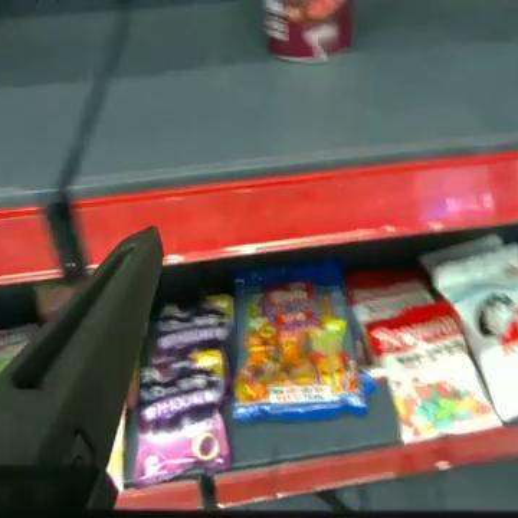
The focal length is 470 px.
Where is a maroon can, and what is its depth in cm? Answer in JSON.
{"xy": [307, 23], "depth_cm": 32.5}
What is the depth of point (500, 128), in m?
0.27
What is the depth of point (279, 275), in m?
0.69
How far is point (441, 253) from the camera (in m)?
0.72
